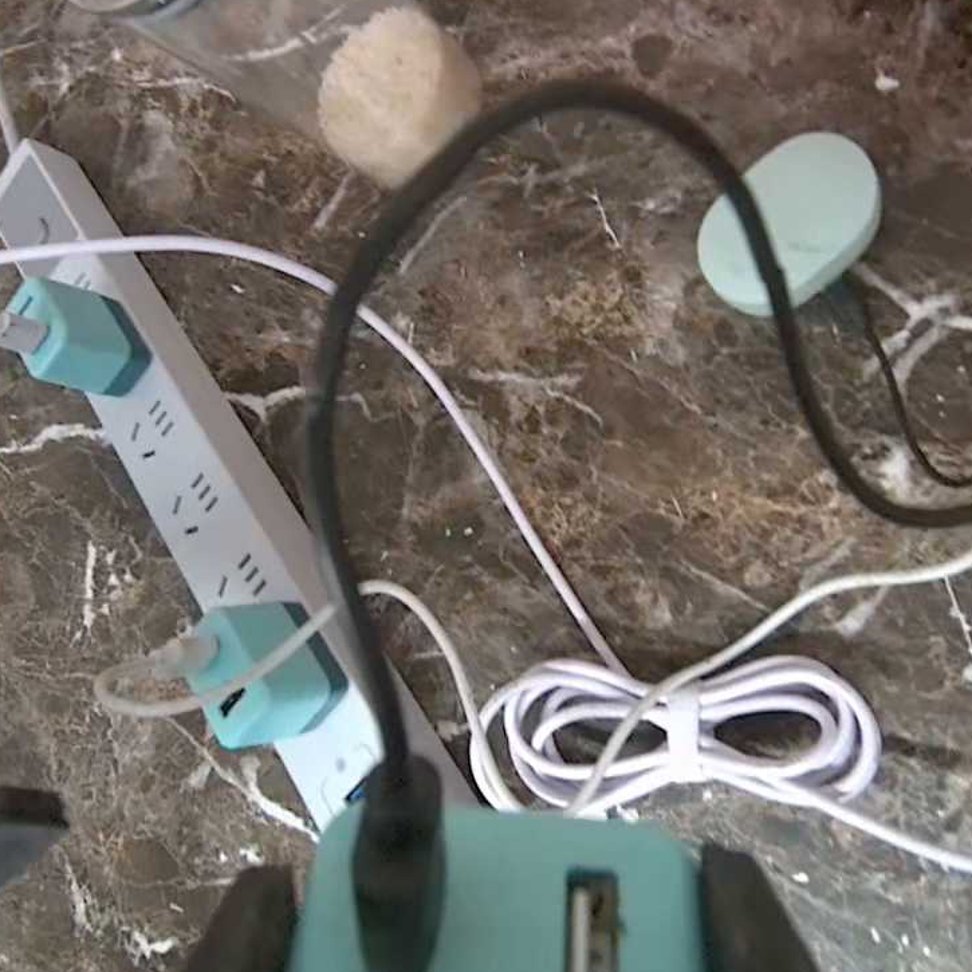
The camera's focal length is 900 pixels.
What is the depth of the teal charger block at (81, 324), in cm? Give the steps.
Physical size ≈ 4.0 cm
Opposite edges: (65, 386), (90, 291)
Size in pixels = √((90 − 65)² + (386 − 291)²) = 98 px
Depth = focal length × physical size ÷ size in pixels = 900 × 4.0 ÷ 98 = 36.7 cm
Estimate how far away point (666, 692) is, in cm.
28.8
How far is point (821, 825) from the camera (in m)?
0.279
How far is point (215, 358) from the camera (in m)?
0.427
